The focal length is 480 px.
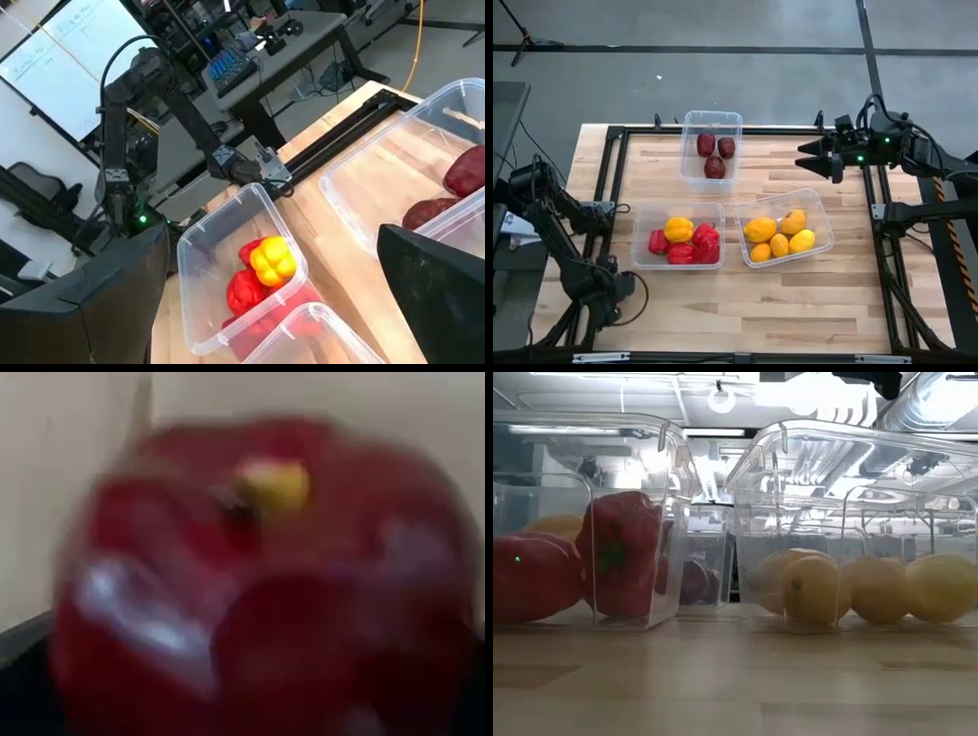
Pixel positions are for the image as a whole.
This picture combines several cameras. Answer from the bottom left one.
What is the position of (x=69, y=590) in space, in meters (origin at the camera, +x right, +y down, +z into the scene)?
(-0.026, 0.005, 0.071)

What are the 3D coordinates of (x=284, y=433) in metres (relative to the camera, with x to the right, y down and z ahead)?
(0.007, -0.020, 0.082)

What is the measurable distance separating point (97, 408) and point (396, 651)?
0.08 metres

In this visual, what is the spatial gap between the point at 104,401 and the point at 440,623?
8.1cm

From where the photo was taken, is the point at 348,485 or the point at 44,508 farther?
the point at 44,508

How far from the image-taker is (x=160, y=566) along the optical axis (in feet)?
0.21

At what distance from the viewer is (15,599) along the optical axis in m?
0.13

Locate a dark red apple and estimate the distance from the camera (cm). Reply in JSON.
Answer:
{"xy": [269, 607], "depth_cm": 6.4}

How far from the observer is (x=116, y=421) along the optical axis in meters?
0.11

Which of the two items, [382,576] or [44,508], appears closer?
[382,576]

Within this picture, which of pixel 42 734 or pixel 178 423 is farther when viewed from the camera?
pixel 178 423

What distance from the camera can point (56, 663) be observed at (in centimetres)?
7.6

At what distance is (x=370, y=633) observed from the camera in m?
0.07

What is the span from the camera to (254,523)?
6.9cm

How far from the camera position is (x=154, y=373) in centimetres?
10.4

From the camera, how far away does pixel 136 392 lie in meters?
0.10

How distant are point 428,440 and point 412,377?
15 millimetres

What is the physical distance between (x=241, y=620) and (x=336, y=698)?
0.02 meters
